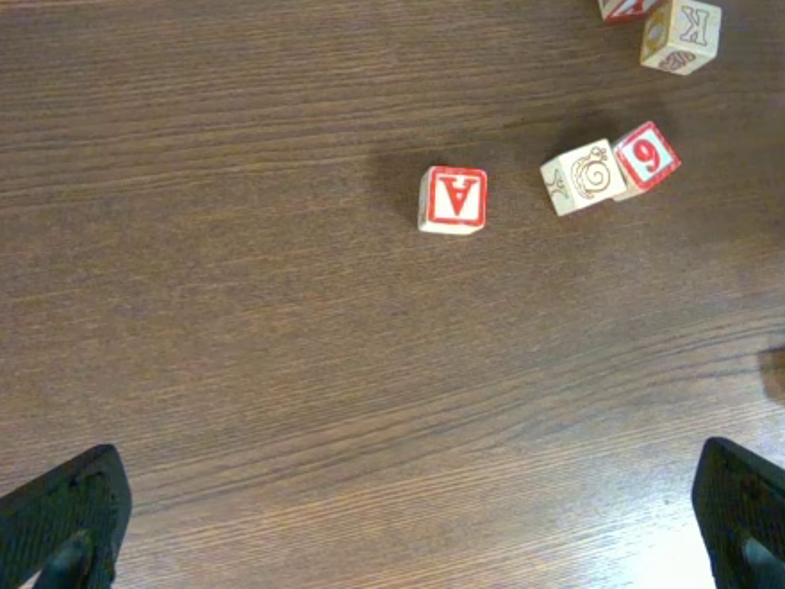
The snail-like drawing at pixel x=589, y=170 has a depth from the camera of 30.6cm.
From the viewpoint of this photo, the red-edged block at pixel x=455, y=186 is 29.5cm away.
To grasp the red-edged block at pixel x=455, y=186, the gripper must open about 3.4cm.
